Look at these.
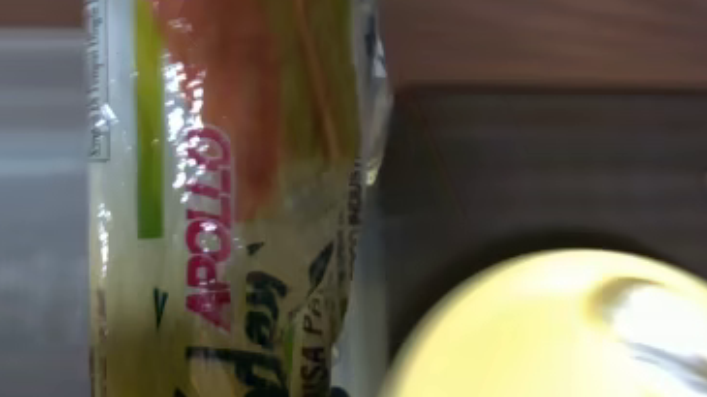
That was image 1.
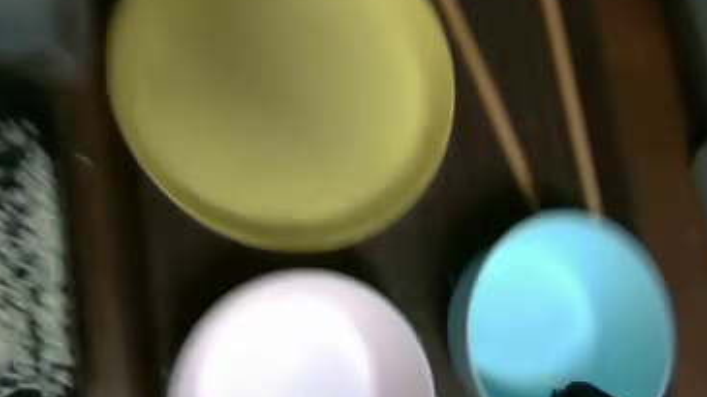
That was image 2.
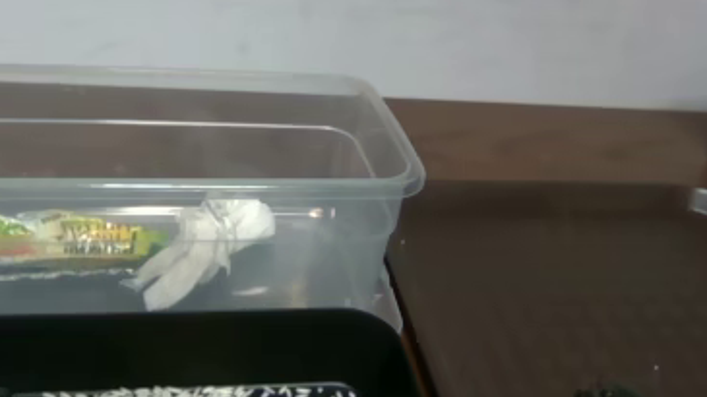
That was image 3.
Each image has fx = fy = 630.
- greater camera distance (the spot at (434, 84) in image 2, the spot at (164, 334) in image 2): spot at (434, 84) in image 2
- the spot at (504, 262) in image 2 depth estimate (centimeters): 36
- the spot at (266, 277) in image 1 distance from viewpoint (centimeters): 9
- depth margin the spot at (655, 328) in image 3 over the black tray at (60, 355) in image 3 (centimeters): 11
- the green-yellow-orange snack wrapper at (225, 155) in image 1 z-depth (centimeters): 9
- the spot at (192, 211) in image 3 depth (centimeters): 27
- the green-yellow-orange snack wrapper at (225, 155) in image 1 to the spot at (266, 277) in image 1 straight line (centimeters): 2
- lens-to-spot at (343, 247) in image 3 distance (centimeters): 30
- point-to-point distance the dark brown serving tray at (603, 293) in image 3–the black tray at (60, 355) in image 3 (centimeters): 31
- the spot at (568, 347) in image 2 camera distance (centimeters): 37
